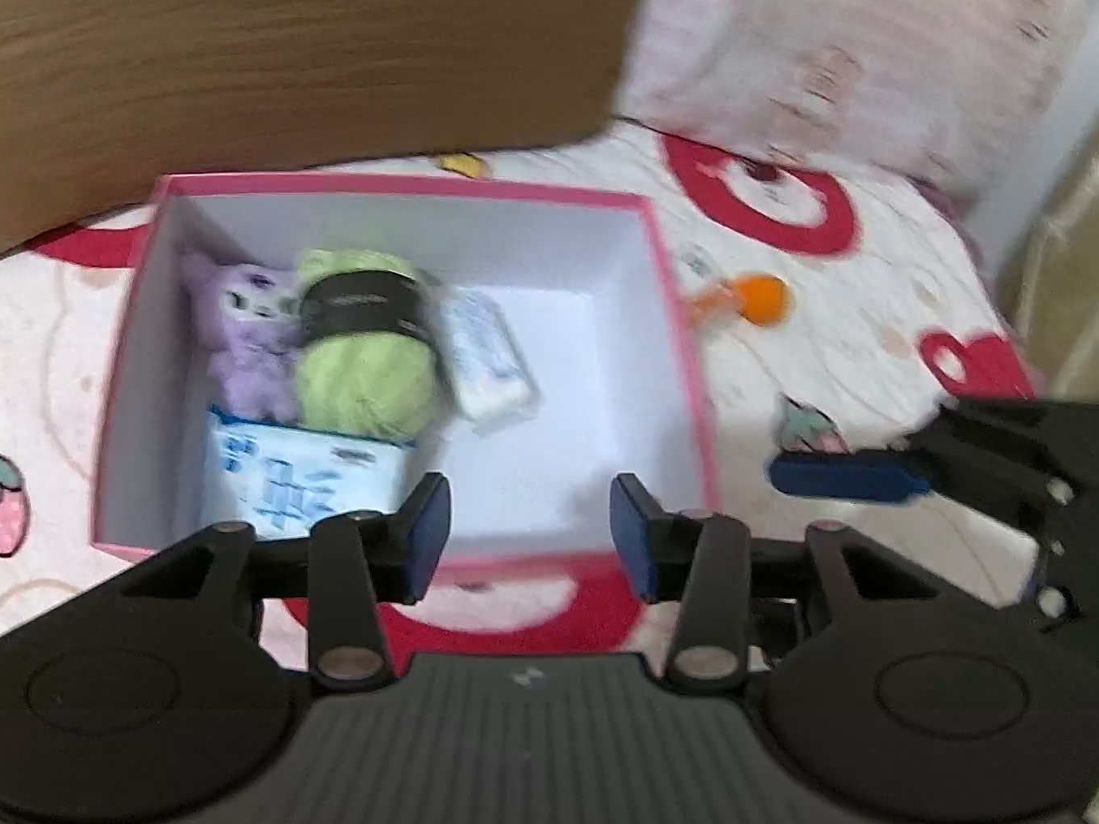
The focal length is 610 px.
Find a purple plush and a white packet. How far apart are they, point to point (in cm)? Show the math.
Purple plush: at (247, 333), depth ≈ 33.1 cm
White packet: at (490, 357), depth ≈ 38.2 cm
Gap in the image plane ≈ 14.3 cm
Depth gap = 38.2 − 33.1 = 5.1 cm
Distance = √(gap in the image plane² + depth gap²) = √(14.3² + 5.1²) = 15.2 cm
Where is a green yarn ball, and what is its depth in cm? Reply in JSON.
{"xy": [364, 365], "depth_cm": 31.2}
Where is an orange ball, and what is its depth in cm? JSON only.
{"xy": [758, 296], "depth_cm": 45.1}
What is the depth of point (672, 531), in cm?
10.3
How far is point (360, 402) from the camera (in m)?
0.311
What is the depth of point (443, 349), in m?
0.383
